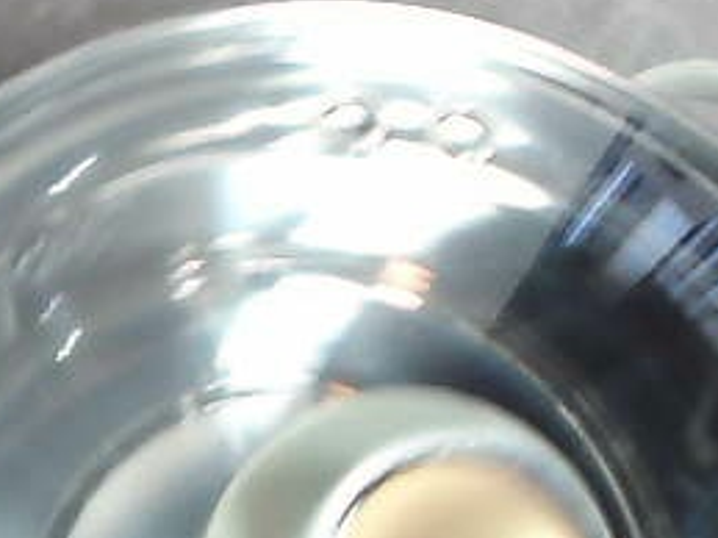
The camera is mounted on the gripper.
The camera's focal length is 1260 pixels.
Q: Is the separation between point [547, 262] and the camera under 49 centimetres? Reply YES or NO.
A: YES
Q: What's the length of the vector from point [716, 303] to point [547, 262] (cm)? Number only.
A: 4.0
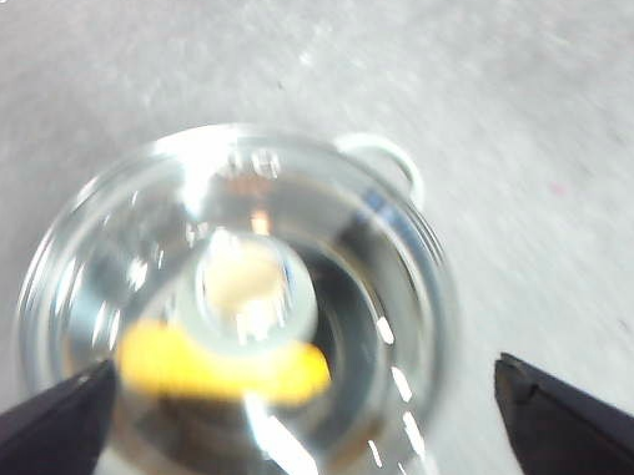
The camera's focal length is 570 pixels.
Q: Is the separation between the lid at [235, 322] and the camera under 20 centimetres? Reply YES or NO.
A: NO
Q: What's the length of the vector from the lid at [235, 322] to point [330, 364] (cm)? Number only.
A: 15.6
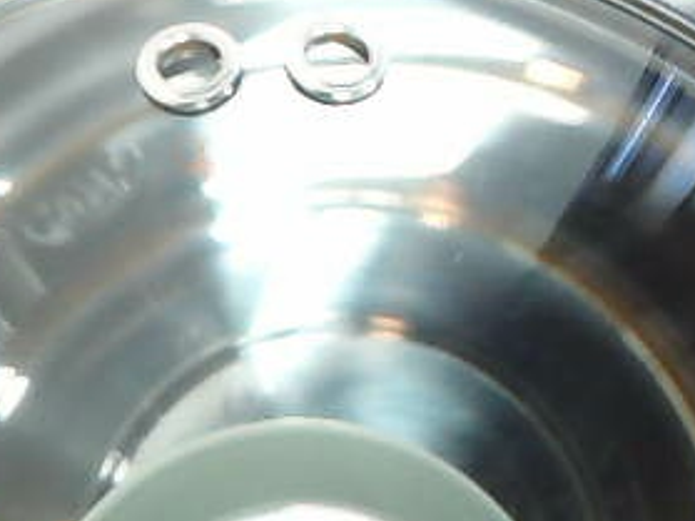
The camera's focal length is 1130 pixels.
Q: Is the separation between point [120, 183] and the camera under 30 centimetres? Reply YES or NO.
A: YES
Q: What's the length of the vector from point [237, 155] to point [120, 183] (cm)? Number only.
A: 2.0
